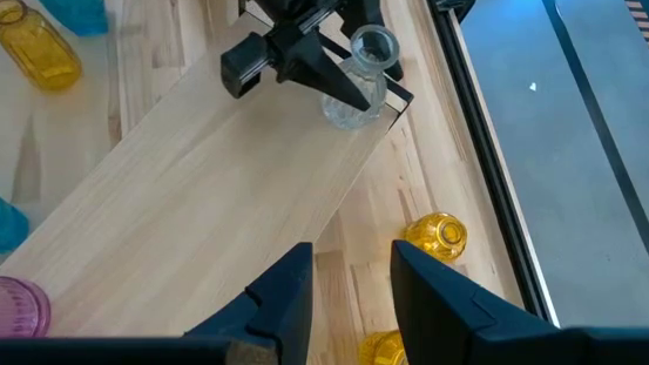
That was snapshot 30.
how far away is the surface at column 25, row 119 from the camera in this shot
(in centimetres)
about 47.0 cm
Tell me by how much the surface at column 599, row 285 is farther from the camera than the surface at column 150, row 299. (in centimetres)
about 122.1 cm
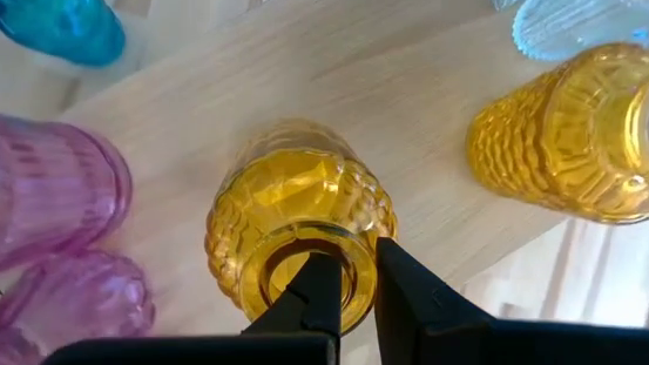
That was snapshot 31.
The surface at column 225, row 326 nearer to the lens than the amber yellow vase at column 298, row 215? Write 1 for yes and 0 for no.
0
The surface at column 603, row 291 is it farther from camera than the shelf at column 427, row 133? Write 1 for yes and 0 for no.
1
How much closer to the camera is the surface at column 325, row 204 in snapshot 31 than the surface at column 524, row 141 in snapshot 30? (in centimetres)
157.3 cm
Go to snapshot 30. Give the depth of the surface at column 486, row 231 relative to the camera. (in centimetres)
about 54.5 cm
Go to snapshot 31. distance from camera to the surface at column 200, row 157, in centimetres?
about 20.8 cm
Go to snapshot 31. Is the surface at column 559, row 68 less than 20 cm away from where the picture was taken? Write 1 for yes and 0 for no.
1
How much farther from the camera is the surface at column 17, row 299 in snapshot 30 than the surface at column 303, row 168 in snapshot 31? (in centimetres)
13.5 cm
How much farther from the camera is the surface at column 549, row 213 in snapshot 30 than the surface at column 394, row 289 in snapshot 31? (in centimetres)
150.8 cm
